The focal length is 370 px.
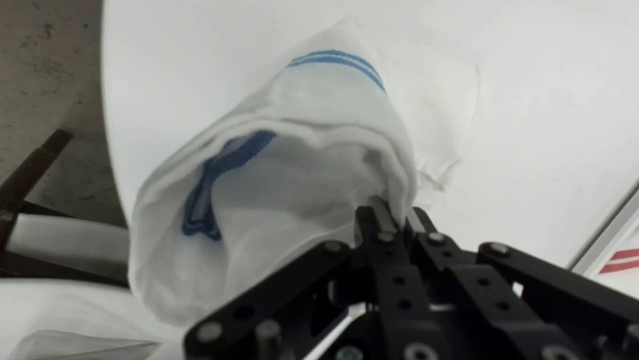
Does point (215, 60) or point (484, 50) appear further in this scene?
point (484, 50)

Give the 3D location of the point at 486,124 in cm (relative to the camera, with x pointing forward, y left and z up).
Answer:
(36.5, -16.7, 5.6)

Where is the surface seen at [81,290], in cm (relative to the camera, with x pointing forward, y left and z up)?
(45.8, 29.7, -13.8)

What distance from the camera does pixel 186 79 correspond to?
26.3 centimetres

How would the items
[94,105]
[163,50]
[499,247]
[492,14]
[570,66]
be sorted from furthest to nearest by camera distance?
[94,105] → [570,66] → [492,14] → [163,50] → [499,247]

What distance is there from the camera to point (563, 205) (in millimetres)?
451

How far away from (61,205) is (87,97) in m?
0.307

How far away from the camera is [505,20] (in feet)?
1.073

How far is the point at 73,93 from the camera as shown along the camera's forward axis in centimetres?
89.4

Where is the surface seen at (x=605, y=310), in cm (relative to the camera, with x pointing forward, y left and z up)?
(9.6, -7.5, -3.4)

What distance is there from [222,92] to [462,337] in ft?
0.777

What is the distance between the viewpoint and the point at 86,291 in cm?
46.1

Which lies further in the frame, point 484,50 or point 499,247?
point 484,50

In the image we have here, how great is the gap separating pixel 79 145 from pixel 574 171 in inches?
41.40

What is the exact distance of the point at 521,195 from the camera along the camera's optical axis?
420 millimetres

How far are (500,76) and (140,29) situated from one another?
310 millimetres

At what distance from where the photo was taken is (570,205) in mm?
455

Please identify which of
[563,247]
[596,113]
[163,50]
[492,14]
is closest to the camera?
[163,50]

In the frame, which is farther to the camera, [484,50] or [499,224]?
[499,224]

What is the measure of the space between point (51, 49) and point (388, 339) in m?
1.055

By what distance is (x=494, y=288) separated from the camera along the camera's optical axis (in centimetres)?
9.6

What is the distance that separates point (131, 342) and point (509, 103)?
565mm

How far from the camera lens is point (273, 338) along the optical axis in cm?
8.4
